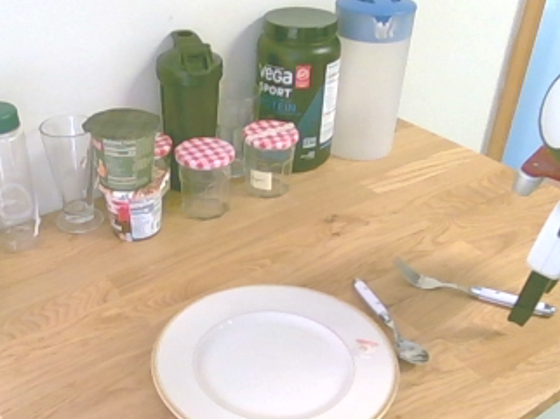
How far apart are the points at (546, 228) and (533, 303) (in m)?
0.118
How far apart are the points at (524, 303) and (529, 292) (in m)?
0.017
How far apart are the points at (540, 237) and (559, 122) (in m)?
0.145
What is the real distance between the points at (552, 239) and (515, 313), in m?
0.136
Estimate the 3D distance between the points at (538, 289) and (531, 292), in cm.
1.0
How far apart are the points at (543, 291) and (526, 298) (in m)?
0.023
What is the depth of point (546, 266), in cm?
66.3
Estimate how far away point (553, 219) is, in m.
0.645
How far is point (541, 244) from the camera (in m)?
0.659
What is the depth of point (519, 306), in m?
0.754
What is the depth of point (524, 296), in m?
0.742
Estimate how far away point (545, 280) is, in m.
0.713
